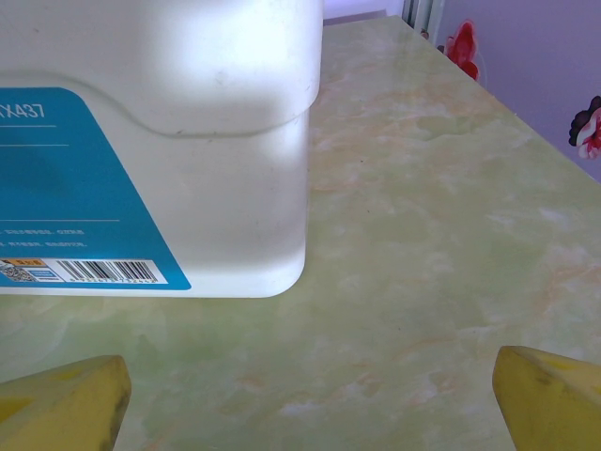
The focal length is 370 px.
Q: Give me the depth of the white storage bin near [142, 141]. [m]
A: About 0.097 m from the camera.
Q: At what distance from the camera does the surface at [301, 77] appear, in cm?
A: 8.7 cm or so.
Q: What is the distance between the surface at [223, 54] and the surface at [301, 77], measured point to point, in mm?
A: 19 mm or so.
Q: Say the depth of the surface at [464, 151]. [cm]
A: Looks like 25.3 cm.
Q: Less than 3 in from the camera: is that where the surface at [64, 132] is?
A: No
